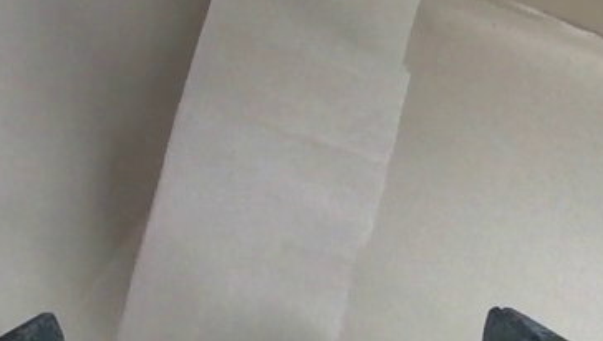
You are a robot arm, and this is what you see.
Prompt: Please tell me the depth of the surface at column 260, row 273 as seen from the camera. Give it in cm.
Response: 19 cm

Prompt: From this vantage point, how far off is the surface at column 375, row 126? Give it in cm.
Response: 21 cm

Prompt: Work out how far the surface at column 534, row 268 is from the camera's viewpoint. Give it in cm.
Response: 28 cm

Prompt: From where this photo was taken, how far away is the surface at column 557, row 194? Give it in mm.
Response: 286 mm

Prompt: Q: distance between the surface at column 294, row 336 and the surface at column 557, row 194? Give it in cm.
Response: 14 cm

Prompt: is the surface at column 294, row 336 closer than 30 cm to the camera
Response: yes

